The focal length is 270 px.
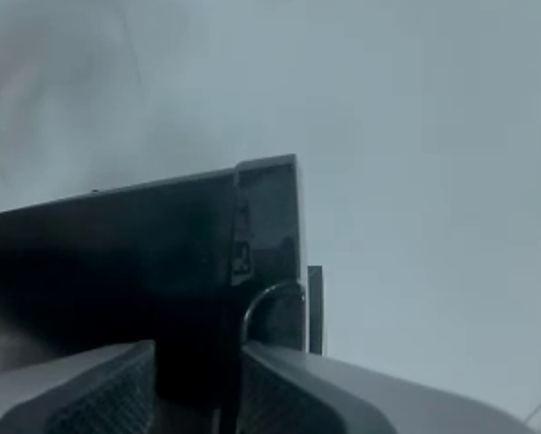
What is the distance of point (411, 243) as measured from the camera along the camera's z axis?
0.525 metres

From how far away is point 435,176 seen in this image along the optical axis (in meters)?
0.456

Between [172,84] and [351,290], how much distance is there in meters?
0.548

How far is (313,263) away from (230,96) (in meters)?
0.361

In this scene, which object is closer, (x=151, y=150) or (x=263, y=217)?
(x=263, y=217)

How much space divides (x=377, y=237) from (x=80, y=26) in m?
0.697

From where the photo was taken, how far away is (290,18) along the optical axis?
1.176ft

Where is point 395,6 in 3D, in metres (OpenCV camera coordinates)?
(0.195, -0.293, 0.335)

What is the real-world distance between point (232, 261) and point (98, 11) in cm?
53.6

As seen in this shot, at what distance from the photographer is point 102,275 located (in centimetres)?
12.5

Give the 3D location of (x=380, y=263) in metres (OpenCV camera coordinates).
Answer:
(0.223, 0.091, 0.556)

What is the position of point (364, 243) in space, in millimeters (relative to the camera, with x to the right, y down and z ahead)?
(182, 50, 537)

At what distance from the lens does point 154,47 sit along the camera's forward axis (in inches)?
15.32

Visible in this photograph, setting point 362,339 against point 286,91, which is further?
point 362,339

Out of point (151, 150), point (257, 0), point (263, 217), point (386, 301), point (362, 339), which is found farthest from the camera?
point (362, 339)

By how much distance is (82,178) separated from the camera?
1.767 ft

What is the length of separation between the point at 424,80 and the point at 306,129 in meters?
0.197

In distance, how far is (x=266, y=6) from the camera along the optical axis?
1.153 feet

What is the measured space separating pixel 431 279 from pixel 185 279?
591mm

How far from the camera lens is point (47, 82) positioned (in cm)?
42.5

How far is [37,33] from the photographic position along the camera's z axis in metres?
0.369

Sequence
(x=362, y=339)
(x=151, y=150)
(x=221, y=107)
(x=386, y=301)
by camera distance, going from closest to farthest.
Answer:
1. (x=221, y=107)
2. (x=151, y=150)
3. (x=386, y=301)
4. (x=362, y=339)
